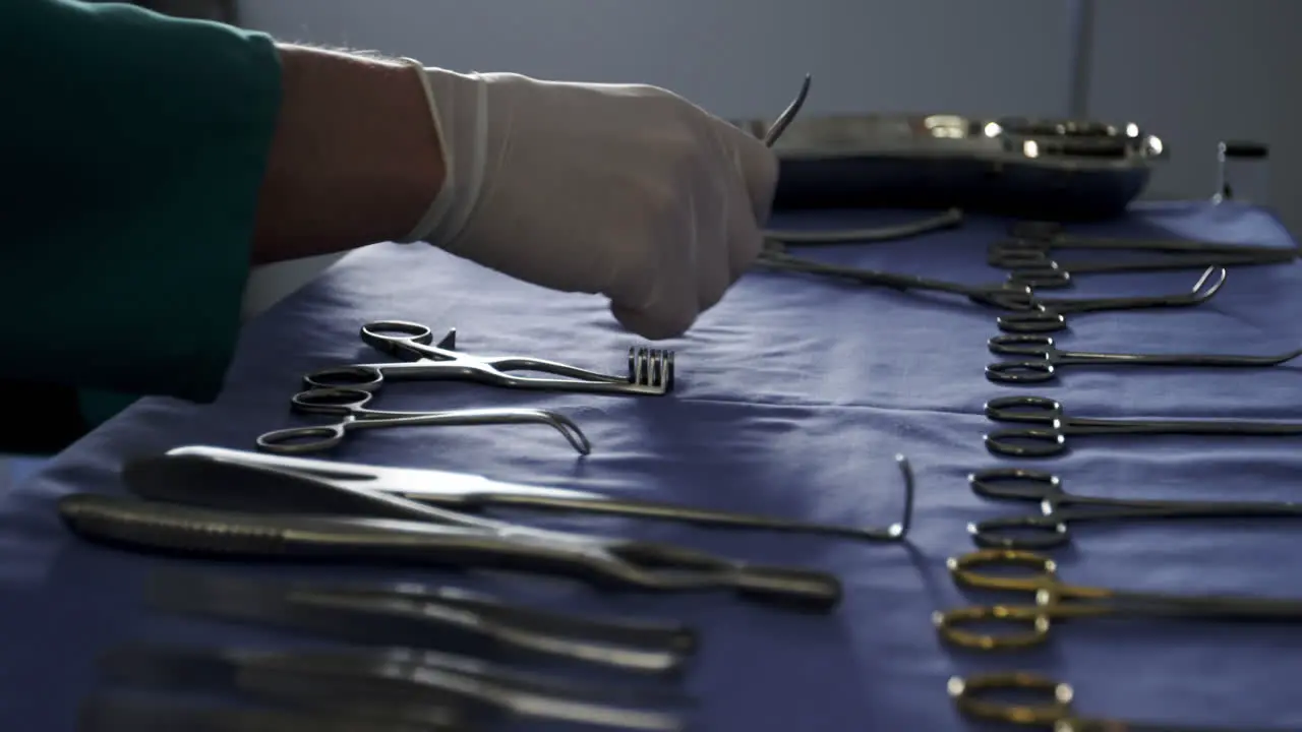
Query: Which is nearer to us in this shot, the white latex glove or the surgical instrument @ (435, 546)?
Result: surgical instrument
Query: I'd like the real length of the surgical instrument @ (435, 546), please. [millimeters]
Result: 223
